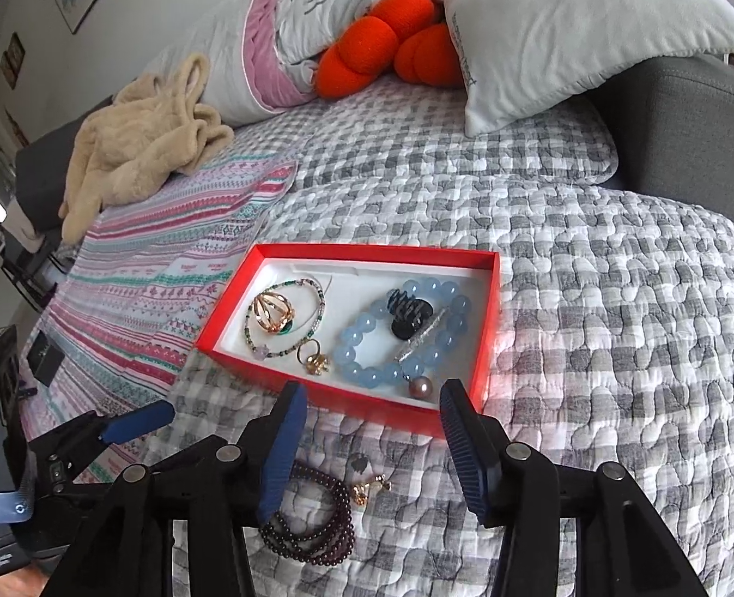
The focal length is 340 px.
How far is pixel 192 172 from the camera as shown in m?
0.687

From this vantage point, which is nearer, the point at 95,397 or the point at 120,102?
the point at 95,397

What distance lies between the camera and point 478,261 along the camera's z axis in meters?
0.179

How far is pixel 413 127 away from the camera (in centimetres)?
43.7

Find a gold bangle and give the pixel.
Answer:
(271, 310)

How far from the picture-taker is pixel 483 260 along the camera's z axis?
0.577ft

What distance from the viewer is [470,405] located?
96 mm

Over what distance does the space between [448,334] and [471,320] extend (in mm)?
15

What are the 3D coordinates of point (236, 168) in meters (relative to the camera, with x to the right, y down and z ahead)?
(-0.265, -0.263, 0.605)

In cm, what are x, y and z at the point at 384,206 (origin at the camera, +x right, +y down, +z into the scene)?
(1.7, -8.9, 31.6)

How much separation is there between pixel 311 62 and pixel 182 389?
802 millimetres

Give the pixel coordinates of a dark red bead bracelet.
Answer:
[311,529]

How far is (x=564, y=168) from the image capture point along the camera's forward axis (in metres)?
0.298

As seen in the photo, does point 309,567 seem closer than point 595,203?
Yes

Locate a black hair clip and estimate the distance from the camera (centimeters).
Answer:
(407, 313), 17.5 centimeters

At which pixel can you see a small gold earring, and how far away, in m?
(365, 490), 0.171 m

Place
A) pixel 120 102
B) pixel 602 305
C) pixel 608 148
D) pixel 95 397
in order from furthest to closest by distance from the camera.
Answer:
1. pixel 120 102
2. pixel 95 397
3. pixel 608 148
4. pixel 602 305

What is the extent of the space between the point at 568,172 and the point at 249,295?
0.337 meters

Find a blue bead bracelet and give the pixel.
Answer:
(352, 344)

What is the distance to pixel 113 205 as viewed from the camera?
0.846 m

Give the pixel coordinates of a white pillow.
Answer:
[575,22]

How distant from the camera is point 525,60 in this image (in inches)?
10.16

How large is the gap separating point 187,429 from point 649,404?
333 millimetres
